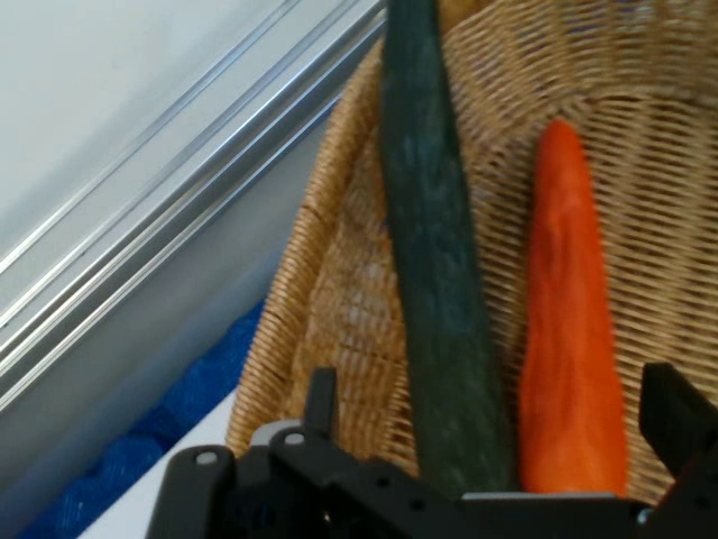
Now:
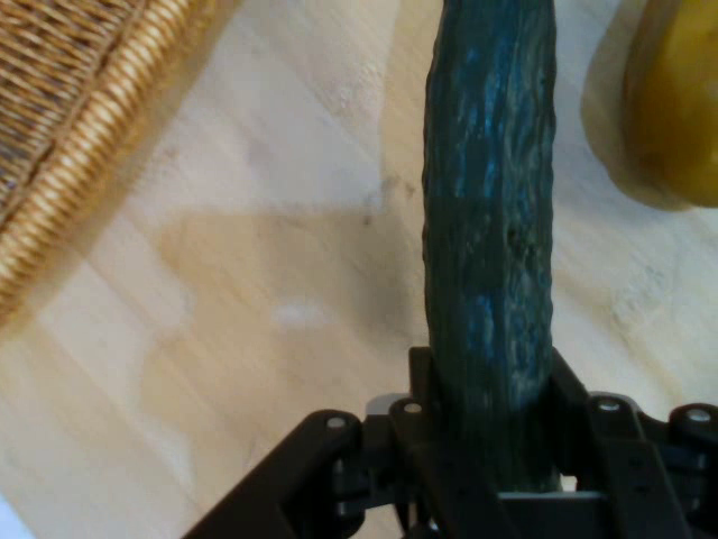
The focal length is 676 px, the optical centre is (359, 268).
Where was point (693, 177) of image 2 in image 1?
out of view
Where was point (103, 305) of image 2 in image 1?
out of view
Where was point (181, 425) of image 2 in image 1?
out of view
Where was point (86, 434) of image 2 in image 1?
out of view
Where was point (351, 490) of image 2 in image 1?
moved
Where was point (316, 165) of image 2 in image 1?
out of view
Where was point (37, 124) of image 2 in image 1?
out of view
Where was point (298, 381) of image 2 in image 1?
out of view
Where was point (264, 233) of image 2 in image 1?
out of view
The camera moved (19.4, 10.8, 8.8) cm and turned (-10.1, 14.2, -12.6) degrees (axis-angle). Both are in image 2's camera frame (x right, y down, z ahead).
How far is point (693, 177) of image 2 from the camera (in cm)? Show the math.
Match in image 1: out of view, so can't triangulate
Depth by eye: about 20.6 cm
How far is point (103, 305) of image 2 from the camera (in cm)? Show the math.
Match in image 1: out of view, so can't triangulate
Depth by eye: about 22.9 cm
